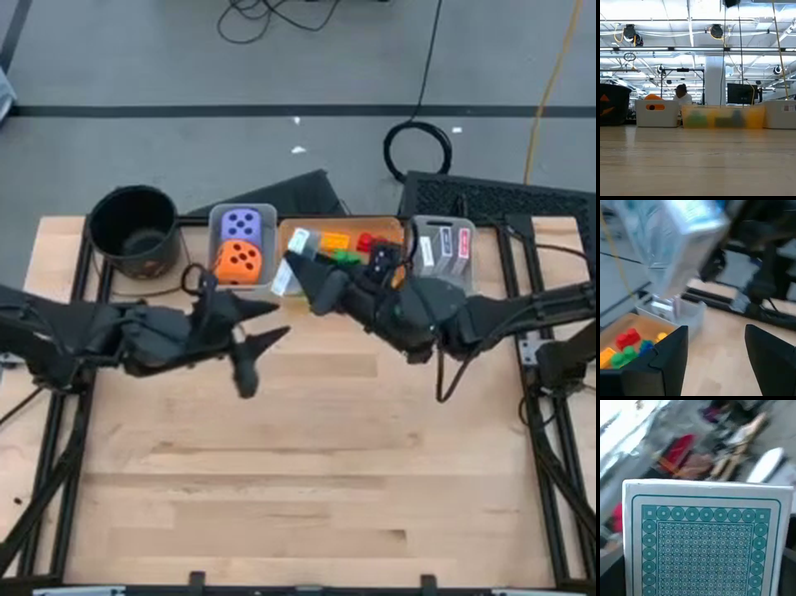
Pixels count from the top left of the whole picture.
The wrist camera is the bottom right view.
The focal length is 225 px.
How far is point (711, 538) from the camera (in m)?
0.089
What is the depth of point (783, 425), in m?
4.224
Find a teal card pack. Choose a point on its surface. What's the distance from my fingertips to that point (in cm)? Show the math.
Where the fingertips would meet: pixel (700, 553), depth ≈ 10.9 cm
Teal card pack: pixel (707, 559), depth ≈ 9.0 cm
Forward = object depth - fingertip depth = 9.0 - 10.9 = -1.9 cm
Right of the fingertips ≈ 0.1 cm
Down from the fingertips ≈ -0.1 cm
Straight-line distance = √(forward² + right² + down²) = √((-1.9)² + 0.1² + (-0.1)²) = 1.9 cm
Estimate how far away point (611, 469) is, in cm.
480.3
